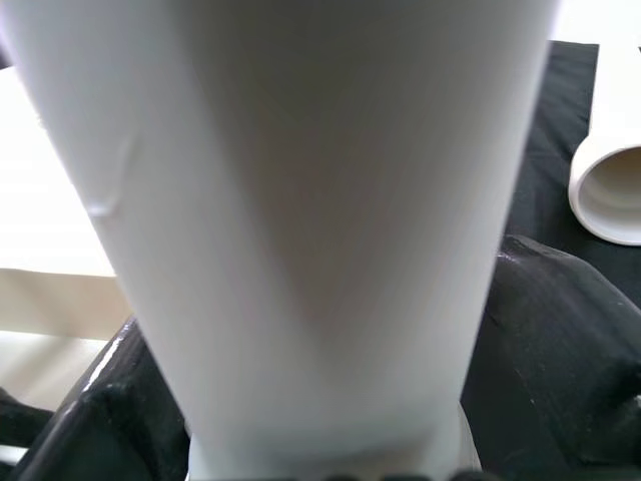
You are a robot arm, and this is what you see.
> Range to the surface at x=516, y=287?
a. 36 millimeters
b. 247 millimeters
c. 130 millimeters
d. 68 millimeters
d
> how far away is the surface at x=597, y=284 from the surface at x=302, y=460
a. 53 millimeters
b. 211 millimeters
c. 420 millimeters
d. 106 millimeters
a
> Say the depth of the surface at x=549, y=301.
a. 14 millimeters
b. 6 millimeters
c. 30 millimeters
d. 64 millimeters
d
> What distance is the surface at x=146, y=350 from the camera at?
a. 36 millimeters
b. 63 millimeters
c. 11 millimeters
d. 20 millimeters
b
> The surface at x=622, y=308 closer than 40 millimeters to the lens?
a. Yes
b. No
b
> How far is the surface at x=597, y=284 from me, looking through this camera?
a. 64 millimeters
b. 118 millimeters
a
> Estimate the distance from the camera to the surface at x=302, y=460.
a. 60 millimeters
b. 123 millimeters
a
